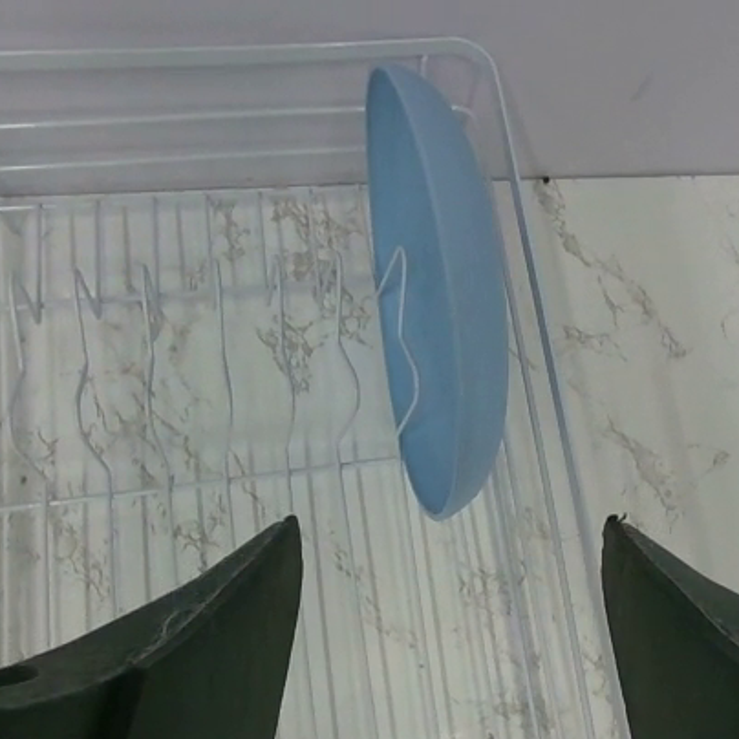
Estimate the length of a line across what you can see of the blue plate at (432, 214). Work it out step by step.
Real size ≈ 16.2 cm
Opposite edges: (427, 84), (455, 513)
Apparent size = √((455 − 427)² + (513 − 84)²) = 430 px
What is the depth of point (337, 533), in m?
0.399
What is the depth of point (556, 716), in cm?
38.9
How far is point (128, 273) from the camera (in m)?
0.419
